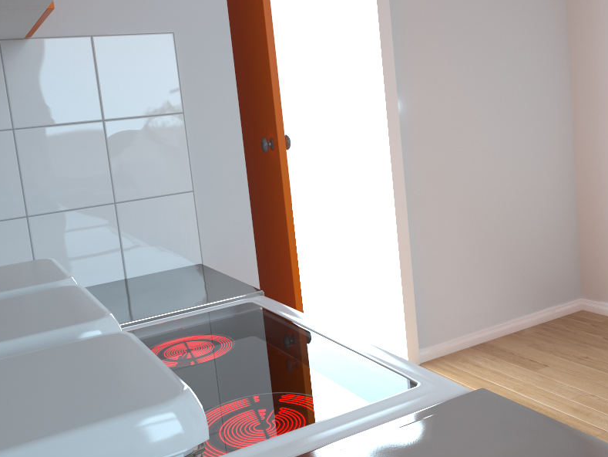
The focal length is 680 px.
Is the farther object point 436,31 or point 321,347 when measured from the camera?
point 436,31

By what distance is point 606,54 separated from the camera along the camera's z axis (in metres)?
3.26

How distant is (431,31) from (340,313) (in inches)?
198

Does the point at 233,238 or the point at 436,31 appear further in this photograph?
the point at 436,31

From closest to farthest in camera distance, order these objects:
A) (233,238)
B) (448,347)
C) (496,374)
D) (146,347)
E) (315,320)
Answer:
(146,347), (315,320), (233,238), (496,374), (448,347)

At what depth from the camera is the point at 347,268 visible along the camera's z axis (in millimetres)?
9823

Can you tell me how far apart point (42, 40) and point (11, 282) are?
1201 millimetres

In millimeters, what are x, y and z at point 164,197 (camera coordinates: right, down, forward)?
(-327, -74, 1605)

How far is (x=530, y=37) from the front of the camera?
332 cm

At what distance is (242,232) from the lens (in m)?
1.71

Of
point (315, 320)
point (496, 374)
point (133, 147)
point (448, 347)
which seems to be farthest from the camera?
point (448, 347)

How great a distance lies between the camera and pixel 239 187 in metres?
1.70

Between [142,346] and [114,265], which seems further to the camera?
[114,265]

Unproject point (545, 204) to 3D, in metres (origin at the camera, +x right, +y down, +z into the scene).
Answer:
(1.24, -0.12, 3.48)

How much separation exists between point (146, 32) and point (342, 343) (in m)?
0.92

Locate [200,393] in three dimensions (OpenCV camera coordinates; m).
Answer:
(-0.13, 0.21, 0.88)

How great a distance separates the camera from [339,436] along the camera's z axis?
0.73 metres

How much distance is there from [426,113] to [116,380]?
9.74 ft

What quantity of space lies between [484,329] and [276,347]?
2541mm

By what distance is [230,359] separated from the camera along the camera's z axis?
39.0 inches

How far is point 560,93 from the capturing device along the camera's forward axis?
346 centimetres

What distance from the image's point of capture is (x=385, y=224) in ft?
42.7

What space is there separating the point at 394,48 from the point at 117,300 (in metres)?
1.98
